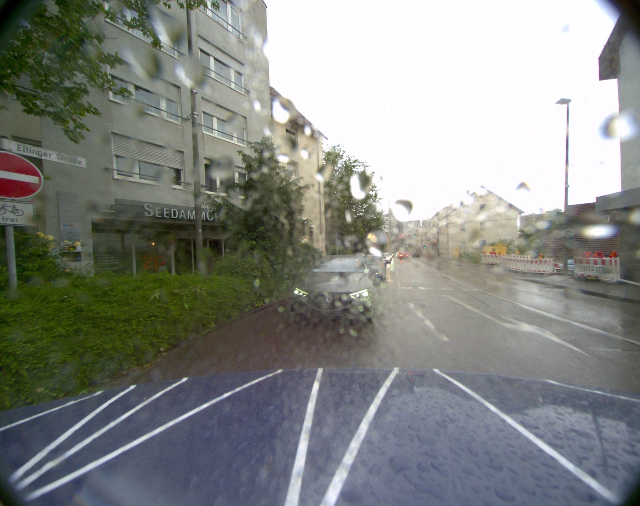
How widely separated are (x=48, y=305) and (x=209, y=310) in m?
2.11

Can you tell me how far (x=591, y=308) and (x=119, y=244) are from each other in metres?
27.1

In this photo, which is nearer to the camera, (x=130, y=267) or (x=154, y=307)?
(x=154, y=307)

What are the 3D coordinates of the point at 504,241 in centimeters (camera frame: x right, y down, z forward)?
(2580, -198, 3161)

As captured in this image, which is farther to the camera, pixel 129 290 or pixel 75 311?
pixel 129 290

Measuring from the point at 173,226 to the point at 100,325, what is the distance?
698 centimetres

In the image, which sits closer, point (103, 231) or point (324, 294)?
point (324, 294)

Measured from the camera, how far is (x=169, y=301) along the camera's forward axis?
3.77 m

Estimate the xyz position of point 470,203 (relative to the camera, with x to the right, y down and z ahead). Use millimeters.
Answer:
(24298, -8351, 36505)

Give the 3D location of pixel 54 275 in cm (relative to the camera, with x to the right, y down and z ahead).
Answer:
(-497, 37, 419)

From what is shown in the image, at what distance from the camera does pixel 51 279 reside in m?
3.83

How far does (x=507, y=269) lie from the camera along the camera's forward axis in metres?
18.9

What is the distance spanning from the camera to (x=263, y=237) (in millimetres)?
7547

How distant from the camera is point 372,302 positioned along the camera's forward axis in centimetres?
473

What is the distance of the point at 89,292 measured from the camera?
358cm

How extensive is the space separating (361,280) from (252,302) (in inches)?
115

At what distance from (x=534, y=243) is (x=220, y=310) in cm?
8688

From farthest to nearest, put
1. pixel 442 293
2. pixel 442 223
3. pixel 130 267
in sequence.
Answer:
pixel 442 223, pixel 130 267, pixel 442 293

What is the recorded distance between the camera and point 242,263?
640 cm

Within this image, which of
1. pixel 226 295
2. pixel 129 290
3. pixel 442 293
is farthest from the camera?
pixel 442 293

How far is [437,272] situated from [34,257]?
20218mm

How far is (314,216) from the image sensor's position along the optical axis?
61.1 ft

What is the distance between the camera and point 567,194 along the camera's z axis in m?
12.9
